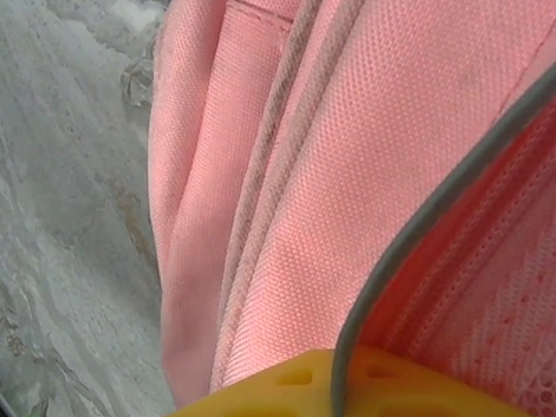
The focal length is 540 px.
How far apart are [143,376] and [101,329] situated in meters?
0.042

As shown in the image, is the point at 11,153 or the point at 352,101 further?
the point at 11,153

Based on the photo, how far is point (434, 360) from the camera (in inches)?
3.37

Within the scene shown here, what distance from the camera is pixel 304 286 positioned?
0.097 m

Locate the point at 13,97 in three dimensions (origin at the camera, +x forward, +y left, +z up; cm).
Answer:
(36.1, 17.0, 7.2)

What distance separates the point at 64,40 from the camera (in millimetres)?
314

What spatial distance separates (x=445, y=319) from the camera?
0.084 meters

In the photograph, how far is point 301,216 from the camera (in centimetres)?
9.6

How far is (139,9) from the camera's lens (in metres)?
0.268

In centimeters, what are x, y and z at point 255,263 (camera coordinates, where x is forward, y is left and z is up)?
(10.3, 0.4, -1.0)

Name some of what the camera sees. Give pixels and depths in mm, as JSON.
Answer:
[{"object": "grey piping", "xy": [510, 135], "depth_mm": 70}]

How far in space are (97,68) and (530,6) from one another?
0.864 ft

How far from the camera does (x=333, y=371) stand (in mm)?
77

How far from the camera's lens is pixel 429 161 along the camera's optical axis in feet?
0.282

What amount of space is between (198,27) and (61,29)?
0.213m

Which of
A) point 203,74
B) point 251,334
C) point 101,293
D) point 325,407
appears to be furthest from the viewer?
point 101,293

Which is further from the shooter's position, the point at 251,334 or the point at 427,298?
the point at 251,334
